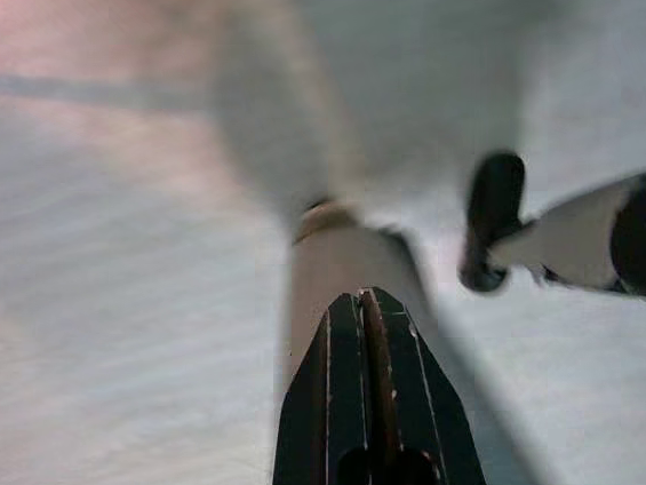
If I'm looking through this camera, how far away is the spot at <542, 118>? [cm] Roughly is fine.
57 centimetres

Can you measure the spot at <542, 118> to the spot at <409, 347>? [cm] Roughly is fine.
58 centimetres

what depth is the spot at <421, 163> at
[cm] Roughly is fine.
58 centimetres

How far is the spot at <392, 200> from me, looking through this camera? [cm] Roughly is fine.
58 centimetres

